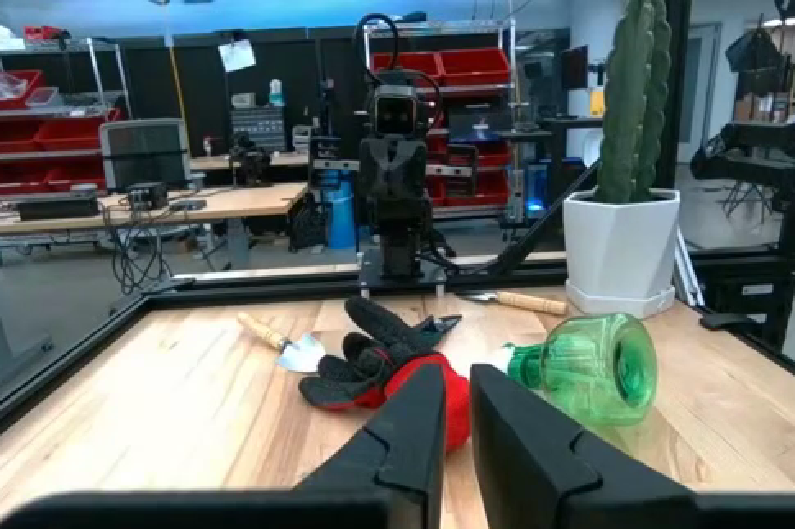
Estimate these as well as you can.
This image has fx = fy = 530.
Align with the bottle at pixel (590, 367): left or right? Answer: right
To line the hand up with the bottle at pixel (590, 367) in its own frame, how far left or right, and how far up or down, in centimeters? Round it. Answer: right by 12 cm; down by 13 cm
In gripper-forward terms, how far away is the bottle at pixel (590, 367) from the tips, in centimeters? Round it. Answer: 26 cm
